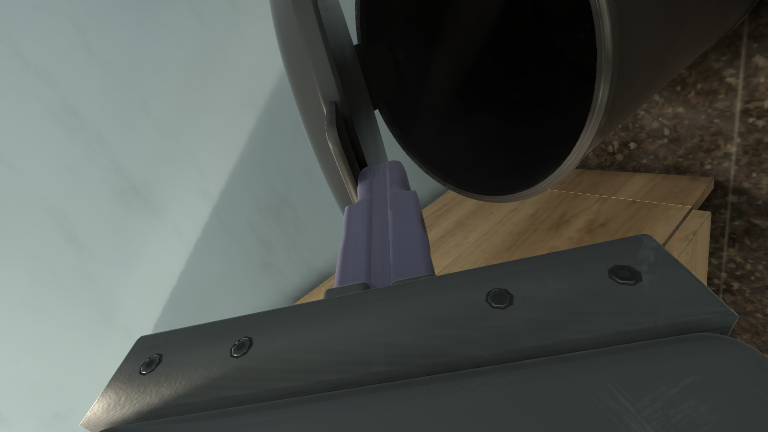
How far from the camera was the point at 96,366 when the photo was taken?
44.9 cm

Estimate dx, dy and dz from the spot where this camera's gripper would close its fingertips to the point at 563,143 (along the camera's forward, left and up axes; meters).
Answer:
(0.196, -0.189, 0.061)

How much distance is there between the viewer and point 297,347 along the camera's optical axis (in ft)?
0.202

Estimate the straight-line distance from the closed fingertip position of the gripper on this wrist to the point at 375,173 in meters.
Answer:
0.013

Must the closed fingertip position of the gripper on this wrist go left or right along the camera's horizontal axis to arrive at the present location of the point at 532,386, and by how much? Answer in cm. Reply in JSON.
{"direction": "right", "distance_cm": 1.9}

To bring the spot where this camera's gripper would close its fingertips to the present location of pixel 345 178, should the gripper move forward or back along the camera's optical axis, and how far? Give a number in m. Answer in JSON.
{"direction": "back", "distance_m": 0.018}

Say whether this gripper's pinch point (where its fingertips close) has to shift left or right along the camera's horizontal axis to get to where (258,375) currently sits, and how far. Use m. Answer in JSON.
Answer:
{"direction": "left", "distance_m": 0.023}

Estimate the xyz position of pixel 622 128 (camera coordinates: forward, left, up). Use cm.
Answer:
(51.5, -37.3, 13.7)

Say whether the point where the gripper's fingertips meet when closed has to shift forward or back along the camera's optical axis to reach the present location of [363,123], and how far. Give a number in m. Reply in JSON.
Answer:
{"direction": "forward", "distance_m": 0.044}

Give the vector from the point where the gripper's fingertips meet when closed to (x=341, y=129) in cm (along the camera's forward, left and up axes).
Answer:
(-1.7, 1.8, 2.0)

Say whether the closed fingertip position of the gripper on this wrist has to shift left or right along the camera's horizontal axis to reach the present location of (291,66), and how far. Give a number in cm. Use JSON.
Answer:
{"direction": "left", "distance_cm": 4.3}

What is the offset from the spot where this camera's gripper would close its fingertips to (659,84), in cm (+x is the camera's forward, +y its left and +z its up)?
(11.0, -21.9, 8.9)

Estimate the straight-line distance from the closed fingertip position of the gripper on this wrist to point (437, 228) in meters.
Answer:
0.477

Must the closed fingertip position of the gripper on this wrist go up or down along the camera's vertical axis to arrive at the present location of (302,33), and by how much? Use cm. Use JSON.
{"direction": "up", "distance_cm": 6.1}

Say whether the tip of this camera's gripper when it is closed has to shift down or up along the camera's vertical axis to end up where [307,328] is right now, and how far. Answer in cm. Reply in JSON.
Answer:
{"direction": "down", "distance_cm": 3.8}

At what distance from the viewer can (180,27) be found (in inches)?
17.02

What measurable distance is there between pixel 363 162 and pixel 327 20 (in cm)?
7.2

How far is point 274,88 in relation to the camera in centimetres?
50.8

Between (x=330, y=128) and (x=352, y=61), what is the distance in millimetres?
152

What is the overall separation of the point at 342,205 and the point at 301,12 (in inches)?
3.59
